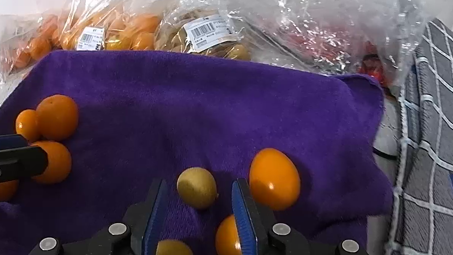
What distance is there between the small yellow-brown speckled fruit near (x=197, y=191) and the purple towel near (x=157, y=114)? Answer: about 9.1 centimeters
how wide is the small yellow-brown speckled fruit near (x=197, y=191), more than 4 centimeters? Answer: no
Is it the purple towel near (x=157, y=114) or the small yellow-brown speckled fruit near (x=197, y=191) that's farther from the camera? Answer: the purple towel
